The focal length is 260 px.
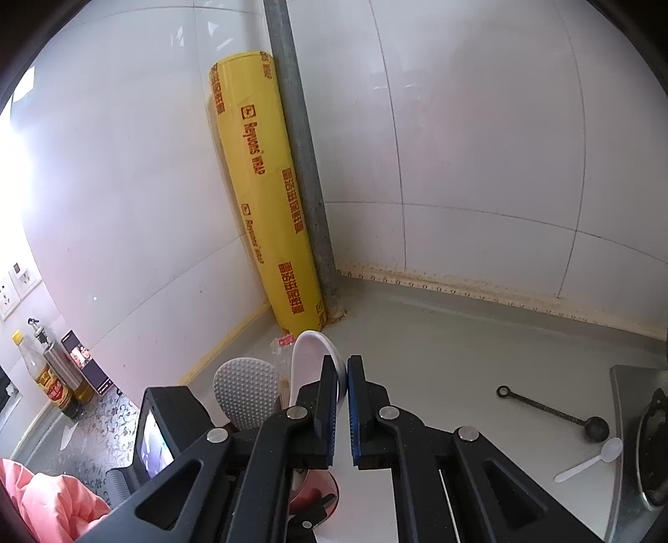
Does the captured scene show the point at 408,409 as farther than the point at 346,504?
Yes

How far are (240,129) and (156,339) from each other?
29.9 centimetres

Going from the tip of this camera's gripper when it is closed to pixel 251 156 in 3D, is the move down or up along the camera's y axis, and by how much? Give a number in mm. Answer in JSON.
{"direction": "up", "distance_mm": 205}

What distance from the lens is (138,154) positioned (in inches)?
8.39

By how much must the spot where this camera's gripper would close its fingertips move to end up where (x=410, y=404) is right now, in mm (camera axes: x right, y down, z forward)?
(98, 115, 184)

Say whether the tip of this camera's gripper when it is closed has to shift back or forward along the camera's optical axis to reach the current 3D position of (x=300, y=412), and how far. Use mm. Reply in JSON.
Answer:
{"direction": "back", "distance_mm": 53}

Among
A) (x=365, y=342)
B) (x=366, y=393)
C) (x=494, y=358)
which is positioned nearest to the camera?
(x=366, y=393)

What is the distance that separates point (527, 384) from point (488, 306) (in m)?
0.157

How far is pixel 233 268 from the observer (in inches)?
15.41

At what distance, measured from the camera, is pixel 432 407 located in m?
0.302

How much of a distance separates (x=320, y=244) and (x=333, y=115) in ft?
0.739

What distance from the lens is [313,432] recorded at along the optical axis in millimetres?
72

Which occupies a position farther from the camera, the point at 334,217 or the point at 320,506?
the point at 334,217

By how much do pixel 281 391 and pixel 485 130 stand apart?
392 millimetres

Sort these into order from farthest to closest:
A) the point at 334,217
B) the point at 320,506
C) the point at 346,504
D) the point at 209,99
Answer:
the point at 334,217 → the point at 209,99 → the point at 346,504 → the point at 320,506

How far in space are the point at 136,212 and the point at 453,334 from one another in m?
0.503

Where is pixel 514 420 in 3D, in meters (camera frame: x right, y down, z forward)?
(0.234, 0.170, 0.249)

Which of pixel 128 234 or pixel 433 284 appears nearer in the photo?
pixel 128 234

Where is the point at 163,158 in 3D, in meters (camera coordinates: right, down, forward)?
(-0.226, -0.174, 0.245)

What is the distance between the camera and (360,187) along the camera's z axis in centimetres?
42.1

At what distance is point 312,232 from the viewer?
382mm

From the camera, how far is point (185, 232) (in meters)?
0.305

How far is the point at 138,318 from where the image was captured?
26.4 cm

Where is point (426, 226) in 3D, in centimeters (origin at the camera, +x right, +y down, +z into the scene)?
(14.8, -11.0, 40.1)

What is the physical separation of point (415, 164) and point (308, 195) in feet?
0.562

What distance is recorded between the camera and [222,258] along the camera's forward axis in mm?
368

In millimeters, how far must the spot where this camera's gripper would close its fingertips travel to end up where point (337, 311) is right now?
344
